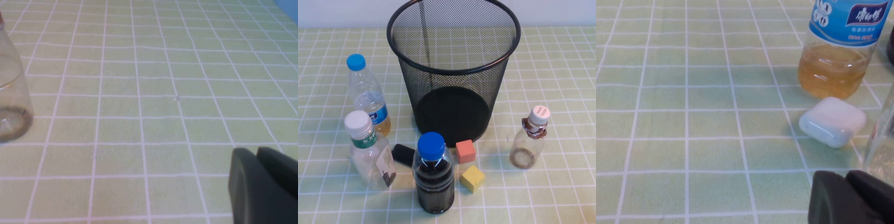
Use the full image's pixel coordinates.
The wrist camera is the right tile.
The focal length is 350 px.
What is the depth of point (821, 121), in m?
0.302
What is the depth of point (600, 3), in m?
0.516
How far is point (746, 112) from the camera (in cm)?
33.9
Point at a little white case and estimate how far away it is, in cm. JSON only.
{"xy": [833, 121], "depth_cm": 30.0}
